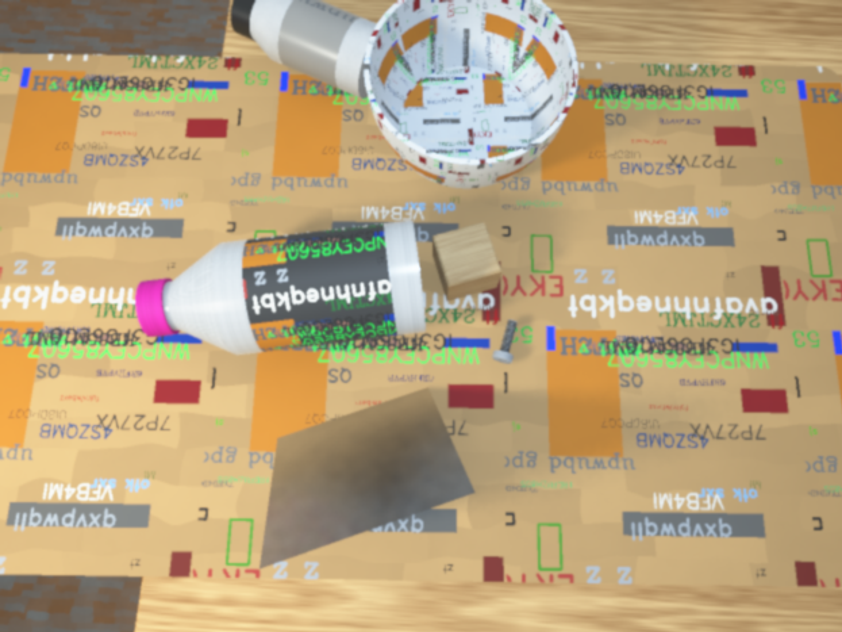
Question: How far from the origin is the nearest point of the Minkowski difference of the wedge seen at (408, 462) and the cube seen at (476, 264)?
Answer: 51 mm

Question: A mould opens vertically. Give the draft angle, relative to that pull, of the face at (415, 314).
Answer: 32 deg

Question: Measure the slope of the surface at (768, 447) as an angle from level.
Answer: 0 deg

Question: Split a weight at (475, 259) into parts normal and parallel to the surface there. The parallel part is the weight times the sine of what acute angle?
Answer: 0 deg

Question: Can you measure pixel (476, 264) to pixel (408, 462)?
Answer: 115 mm

